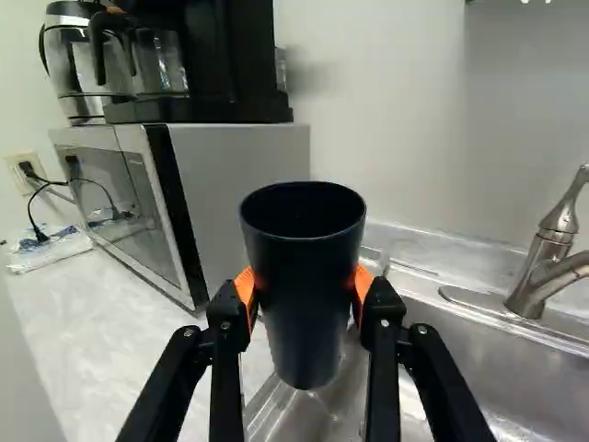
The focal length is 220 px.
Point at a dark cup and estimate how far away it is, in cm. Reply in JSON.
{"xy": [304, 276], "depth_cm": 11.0}
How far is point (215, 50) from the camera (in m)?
0.351
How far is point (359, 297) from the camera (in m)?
0.141
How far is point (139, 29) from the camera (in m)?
0.359
